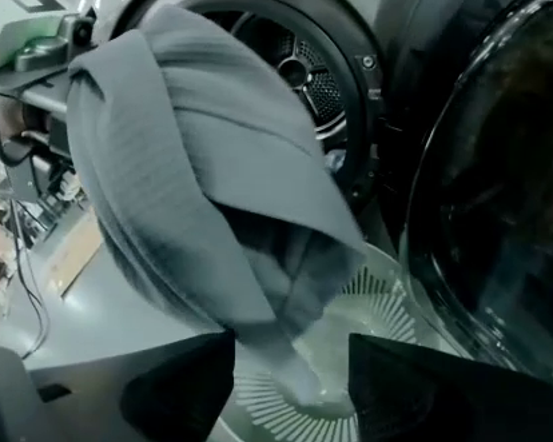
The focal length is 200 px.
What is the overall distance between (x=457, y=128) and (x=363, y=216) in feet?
0.785

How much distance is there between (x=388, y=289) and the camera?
31.2 cm

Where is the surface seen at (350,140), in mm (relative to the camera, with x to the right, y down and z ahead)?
(94, -105, 244)

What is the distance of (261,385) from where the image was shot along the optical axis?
306mm

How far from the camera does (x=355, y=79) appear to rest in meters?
0.187

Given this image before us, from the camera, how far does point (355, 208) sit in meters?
0.318

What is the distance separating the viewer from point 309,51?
52.0cm

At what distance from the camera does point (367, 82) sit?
7.16 inches

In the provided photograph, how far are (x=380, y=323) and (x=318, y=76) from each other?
27.74 inches

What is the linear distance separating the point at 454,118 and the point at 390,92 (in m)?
0.102

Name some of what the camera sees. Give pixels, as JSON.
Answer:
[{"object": "garment", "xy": [185, 167]}, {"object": "basket", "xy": [306, 429]}]

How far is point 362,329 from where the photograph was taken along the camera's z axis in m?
0.333

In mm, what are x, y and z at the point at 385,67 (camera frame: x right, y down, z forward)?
(106, -158, 163)

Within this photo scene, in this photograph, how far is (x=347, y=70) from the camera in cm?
18.2
